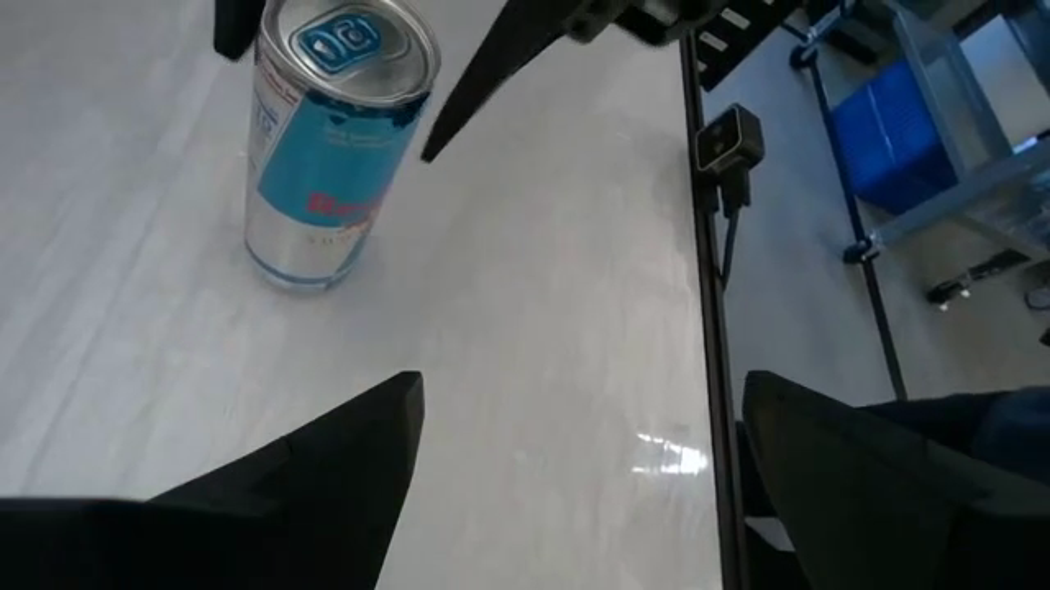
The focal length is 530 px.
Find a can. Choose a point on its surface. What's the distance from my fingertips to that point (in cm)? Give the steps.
Where the fingertips would meet: at (578, 393), depth ~ 11.0 cm
Can: at (348, 59), depth ~ 15.2 cm
Ahead = object depth - fingertip depth = 15.2 - 11.0 = 4.2 cm
Right of the fingertips ~ -6.2 cm
Down from the fingertips ~ -8.8 cm
Total distance = sqrt(ahead**2 + right**2 + down**2) = sqrt(4.2**2 + (-6.2)**2 + (-8.8)**2) = 11.6 cm
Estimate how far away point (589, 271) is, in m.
0.347
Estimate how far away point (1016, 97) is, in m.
2.310
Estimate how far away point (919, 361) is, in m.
2.091
